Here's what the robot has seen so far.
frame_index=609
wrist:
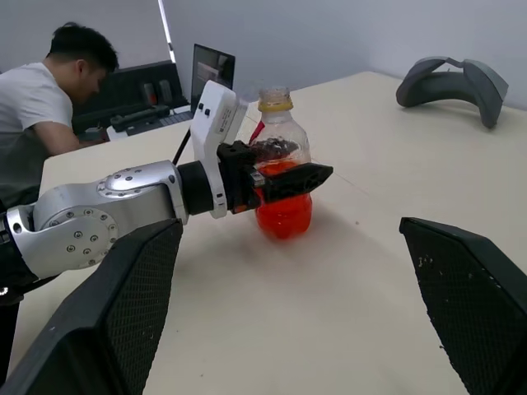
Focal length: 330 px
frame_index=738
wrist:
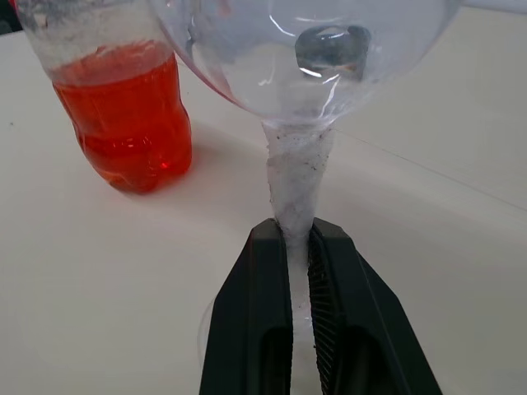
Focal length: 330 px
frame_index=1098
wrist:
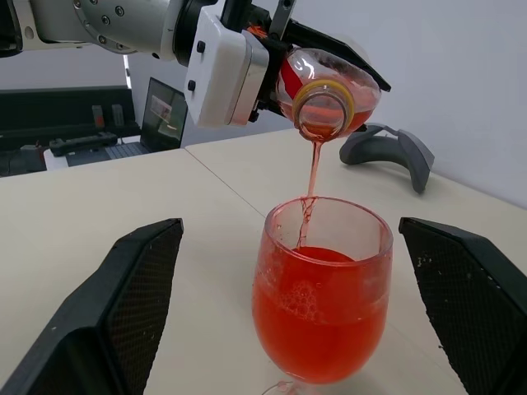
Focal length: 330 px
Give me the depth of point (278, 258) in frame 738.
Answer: roughly 7.2 centimeters
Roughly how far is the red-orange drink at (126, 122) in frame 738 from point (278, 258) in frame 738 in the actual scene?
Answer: roughly 13.2 centimeters
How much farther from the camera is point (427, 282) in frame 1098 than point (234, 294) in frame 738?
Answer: 2.1 centimeters
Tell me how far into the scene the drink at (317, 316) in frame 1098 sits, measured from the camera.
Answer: roughly 14.1 centimeters
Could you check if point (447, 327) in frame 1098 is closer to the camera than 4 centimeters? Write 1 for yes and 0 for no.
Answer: 0
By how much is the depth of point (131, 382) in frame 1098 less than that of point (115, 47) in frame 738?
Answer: 8.3 centimeters
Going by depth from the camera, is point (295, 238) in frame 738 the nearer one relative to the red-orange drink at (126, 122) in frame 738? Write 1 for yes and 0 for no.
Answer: 1
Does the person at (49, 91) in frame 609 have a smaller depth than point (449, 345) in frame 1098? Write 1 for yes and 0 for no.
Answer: 0
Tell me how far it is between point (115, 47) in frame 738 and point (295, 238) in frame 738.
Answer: roughly 12.5 centimeters
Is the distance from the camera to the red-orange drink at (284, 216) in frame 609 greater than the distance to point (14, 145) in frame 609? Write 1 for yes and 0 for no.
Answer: 0
